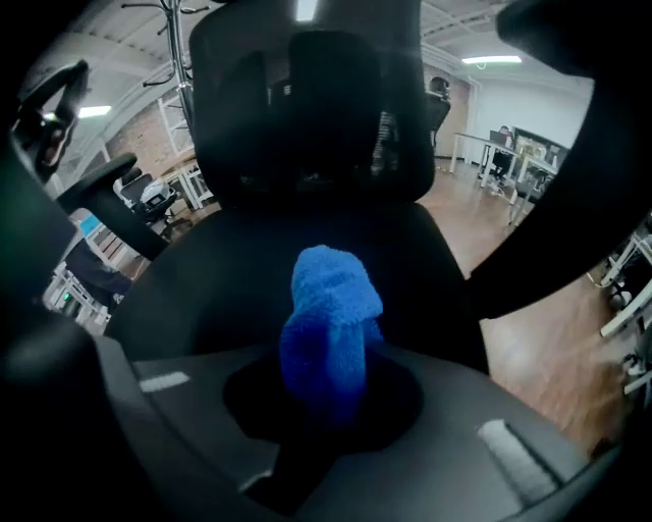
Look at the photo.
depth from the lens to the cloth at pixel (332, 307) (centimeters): 6.7
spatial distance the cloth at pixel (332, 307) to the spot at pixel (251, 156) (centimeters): 30.8
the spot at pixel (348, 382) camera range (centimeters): 6.2
